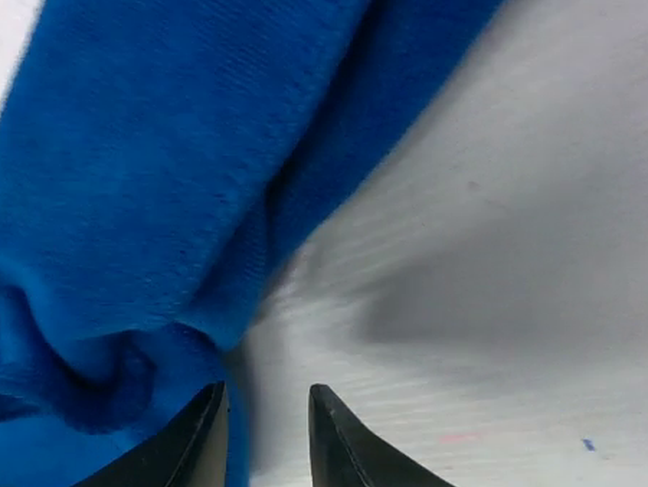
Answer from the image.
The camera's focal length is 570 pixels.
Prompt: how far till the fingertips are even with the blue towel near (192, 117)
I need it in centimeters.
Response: 1.3 cm

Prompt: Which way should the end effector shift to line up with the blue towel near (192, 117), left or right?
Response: Left

